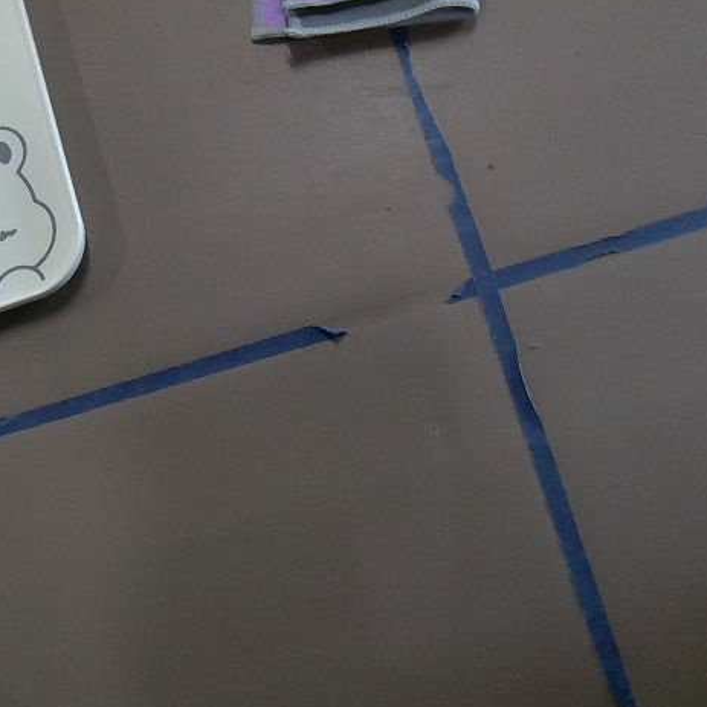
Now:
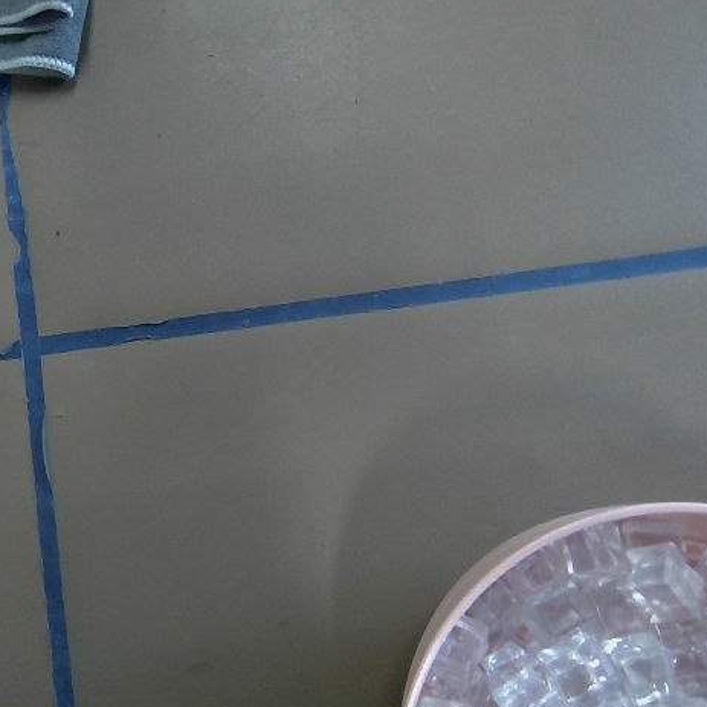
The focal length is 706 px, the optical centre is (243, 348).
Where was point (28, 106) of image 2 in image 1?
[430, 52]
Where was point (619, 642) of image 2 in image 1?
out of view
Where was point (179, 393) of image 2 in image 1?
[662, 301]
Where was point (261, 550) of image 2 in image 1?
out of view
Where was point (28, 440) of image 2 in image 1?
[503, 378]
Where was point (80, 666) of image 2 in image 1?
[617, 611]
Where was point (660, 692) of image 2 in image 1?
out of view
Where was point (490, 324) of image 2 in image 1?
out of view
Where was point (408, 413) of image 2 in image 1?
out of view
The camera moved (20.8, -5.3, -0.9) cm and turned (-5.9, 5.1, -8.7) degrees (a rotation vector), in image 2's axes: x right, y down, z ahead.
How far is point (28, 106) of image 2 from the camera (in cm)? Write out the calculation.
In image 1: (430, 52)
Lens distortion: small
With the camera's turn undone = (430, 52) rotated by (5.9, -5.1, 8.7) degrees = (420, -1)
Disparity in x = 420 - 28 = 392 px
Pixels from centre = 420 - 243 = 177 px
Depth = (focal length · move right - pixels from centre · move ahead) / disparity = (706 · 20.8 - 177 · (-0.9)) / 392 = (14684.8 - (-159.3)) / 392 = 14844.1 / 392 = 37.9 cm
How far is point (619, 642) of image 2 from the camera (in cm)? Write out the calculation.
In image 1: out of view, so can't triangulate
Estimated depth ≈ 28.5 cm
